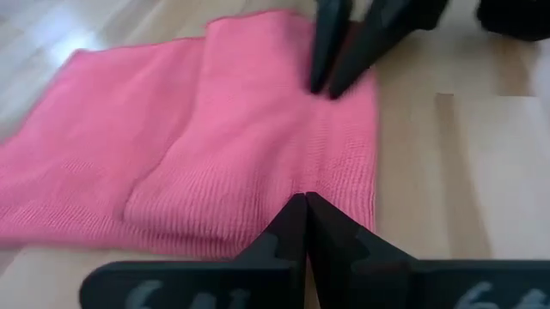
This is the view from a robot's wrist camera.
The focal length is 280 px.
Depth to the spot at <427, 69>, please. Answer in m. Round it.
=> 0.15 m
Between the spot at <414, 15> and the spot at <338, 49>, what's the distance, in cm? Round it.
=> 4 cm
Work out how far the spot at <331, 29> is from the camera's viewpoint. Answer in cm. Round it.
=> 14 cm
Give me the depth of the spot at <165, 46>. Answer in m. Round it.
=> 0.19 m
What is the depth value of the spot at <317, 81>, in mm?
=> 148 mm
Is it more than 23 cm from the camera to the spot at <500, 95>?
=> no
